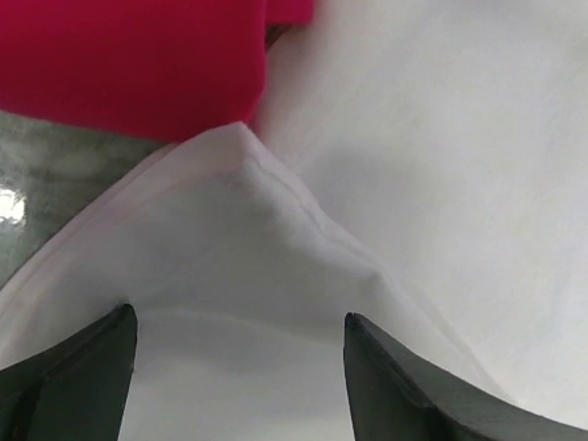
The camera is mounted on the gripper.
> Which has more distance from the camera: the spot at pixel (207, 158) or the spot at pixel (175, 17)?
The spot at pixel (207, 158)
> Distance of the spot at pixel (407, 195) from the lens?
Around 164 mm
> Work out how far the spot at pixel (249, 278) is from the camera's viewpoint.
Around 158 mm
